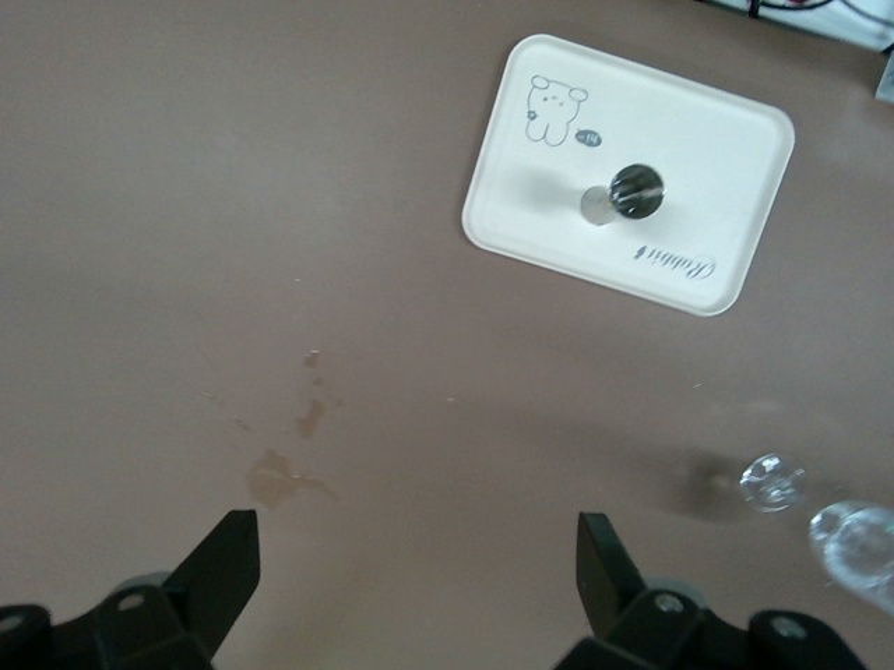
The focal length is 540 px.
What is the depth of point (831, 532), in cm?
48.4
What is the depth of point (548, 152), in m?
0.56
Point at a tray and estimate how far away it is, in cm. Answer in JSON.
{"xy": [727, 155], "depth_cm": 56.3}
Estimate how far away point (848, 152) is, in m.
0.56
